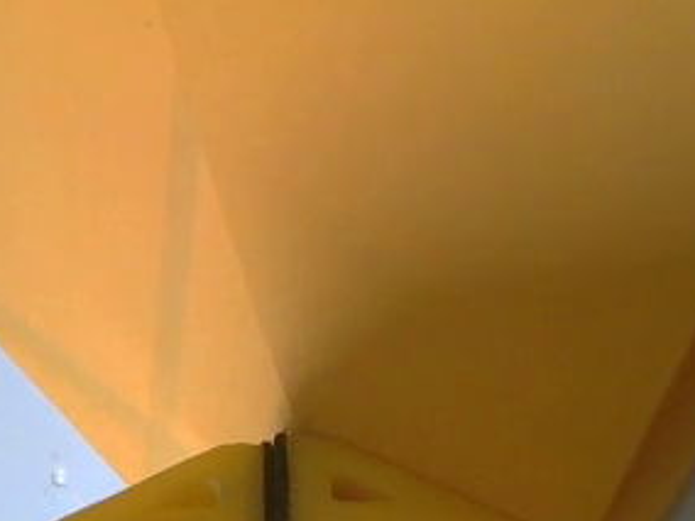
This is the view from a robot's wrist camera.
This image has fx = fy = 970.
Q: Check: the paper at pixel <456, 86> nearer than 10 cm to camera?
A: Yes.
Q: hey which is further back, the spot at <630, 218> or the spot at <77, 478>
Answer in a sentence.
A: I think the spot at <77, 478>.
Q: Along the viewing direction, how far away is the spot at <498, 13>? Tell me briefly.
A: Approximately 7.0 cm.
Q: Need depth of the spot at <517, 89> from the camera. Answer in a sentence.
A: The depth is 7.1 cm.
